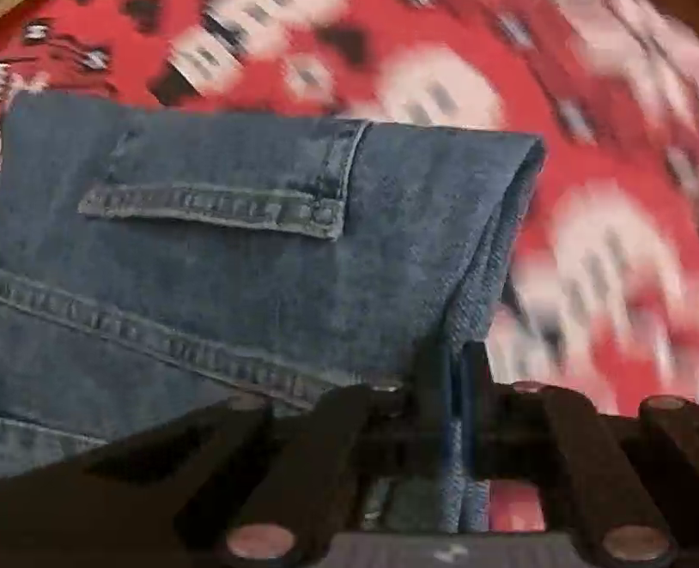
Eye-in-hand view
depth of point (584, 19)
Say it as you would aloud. thirty-five centimetres
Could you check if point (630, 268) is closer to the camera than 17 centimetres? no
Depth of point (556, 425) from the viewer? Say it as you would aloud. eight centimetres
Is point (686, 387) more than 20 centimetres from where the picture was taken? yes
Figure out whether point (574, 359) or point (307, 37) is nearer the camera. point (574, 359)
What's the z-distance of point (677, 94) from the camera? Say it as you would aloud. thirty-four centimetres
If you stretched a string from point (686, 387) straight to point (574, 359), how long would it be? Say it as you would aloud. six centimetres
